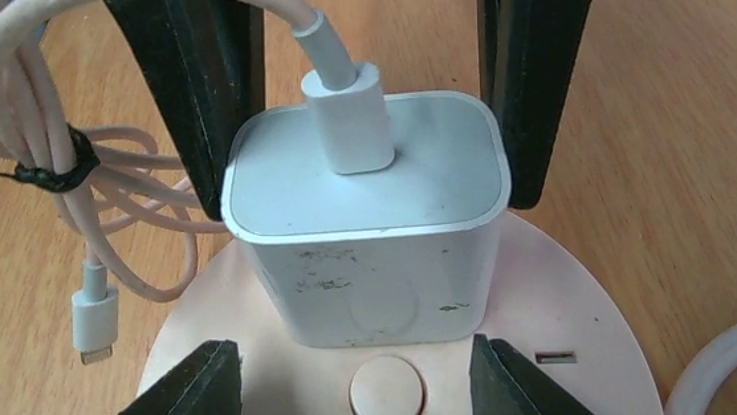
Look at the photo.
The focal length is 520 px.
If tape were laid horizontally from the left edge of the picture, which would it reach only using more tape, the plug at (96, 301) or the round button at (387, 391)?
The round button.

Does the right side of the frame lie nearer to the plug than the left side does?
No.

